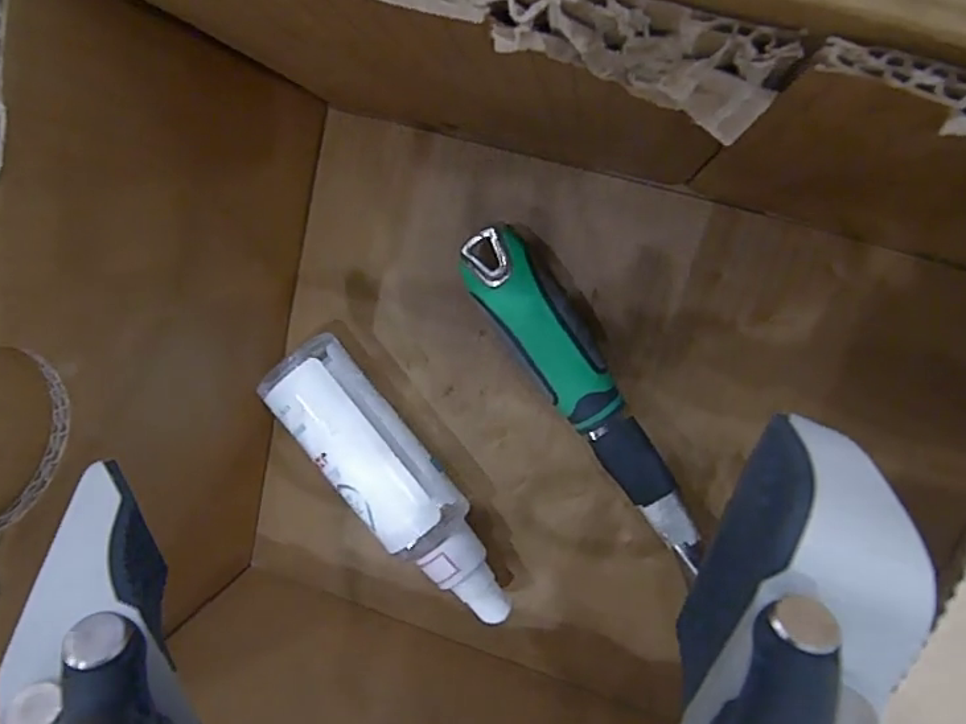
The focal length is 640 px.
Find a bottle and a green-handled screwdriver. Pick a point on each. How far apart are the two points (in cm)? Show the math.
Bottle: pixel (317, 391), depth ≈ 27.5 cm
Green-handled screwdriver: pixel (505, 280), depth ≈ 24.7 cm
Offset across the image ≈ 8.8 cm
Depth offset = 27.5 - 24.7 = 2.8 cm
Distance = √(offset across the image² + depth offset²) = √(8.8² + 2.8²) = 9.2 cm
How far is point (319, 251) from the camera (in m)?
0.29
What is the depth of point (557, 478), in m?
0.29
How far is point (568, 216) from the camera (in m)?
0.26
